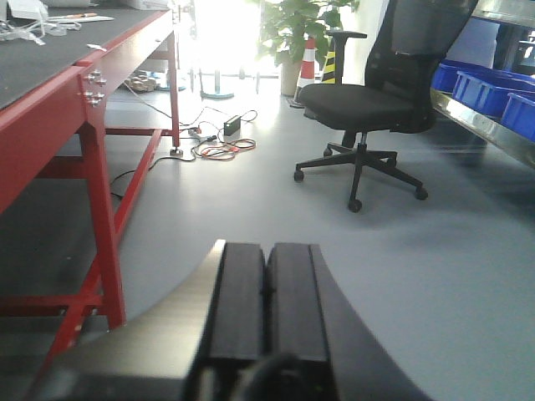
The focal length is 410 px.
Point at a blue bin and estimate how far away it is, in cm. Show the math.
Position in the image: (519, 114)
Opposite edges: (517, 94), (517, 132)
Size in the image = 132 - 94 = 38 px
Physical size ≈ 17.2 cm
Distance = focal length * physical size / size in the image = 410 * 17.2 / 38 = 185.6 cm
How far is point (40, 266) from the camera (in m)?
1.420
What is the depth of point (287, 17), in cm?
329.0
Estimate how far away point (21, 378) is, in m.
1.030
